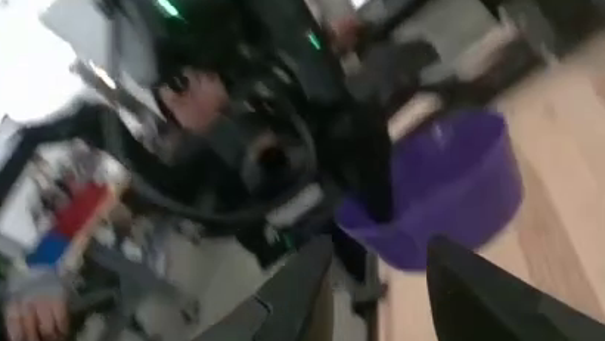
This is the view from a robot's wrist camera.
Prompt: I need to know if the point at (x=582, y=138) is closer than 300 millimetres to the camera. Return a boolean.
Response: false

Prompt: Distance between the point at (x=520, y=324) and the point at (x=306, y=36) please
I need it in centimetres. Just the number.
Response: 29.6

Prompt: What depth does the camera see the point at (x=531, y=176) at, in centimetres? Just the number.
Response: 50.2

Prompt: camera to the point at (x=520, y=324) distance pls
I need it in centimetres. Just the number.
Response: 6.4

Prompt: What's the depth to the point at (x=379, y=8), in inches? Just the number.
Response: 45.6

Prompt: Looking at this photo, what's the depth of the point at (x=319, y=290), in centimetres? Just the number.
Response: 7.9

